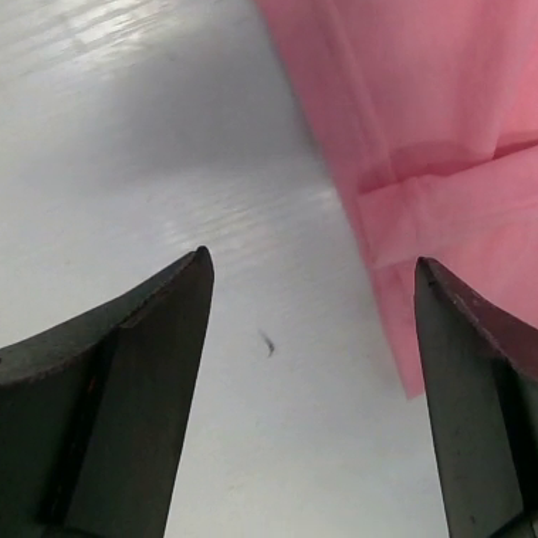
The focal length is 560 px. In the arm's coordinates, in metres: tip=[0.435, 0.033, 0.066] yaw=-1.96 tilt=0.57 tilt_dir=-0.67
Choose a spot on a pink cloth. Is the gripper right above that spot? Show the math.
Pink cloth: at (537, 47)
Spot straight below the gripper: (293, 200)
Error right in the image ~ 0.087 m
Error up in the image ~ 0.053 m
Image right, in the arm's axes = (cos(yaw), sin(yaw)) = (cos(-1.96), sin(-1.96)) = (-0.379, -0.925)
Image up, in the arm's axes = (-sin(yaw), cos(yaw)) = (0.925, -0.379)
Move = error right * image right + error up * image up = 0.087 * (-0.379, -0.925) + 0.053 * (0.925, -0.379) = (0.016, -0.101) m
New position = tip + move = (0.435, 0.033) + (0.016, -0.101) = (0.451, -0.068) m
Length of the move = sqrt(0.016**2 + (-0.101)**2) = 0.102 m
Lined up (within 0.02 m)? 0.102 >= 0.02, so no
